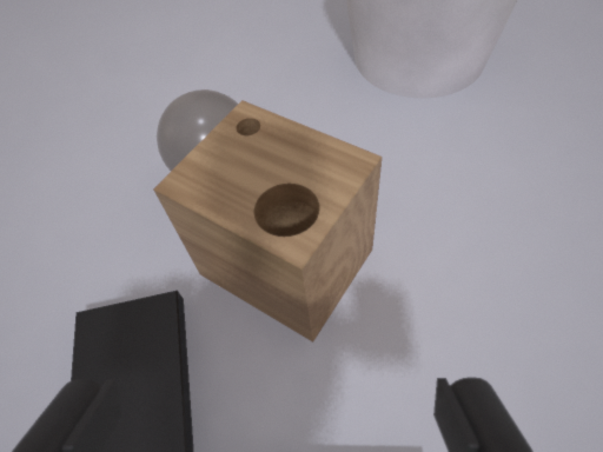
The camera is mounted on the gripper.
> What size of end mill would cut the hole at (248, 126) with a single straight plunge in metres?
0.011 metres
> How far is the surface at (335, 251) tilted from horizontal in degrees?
90 degrees
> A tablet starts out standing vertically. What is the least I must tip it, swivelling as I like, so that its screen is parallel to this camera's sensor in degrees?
56 degrees
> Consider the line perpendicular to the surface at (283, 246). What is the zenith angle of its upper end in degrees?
0 degrees
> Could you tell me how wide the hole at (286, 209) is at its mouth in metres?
0.026 metres
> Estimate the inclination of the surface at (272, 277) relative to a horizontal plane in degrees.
90 degrees
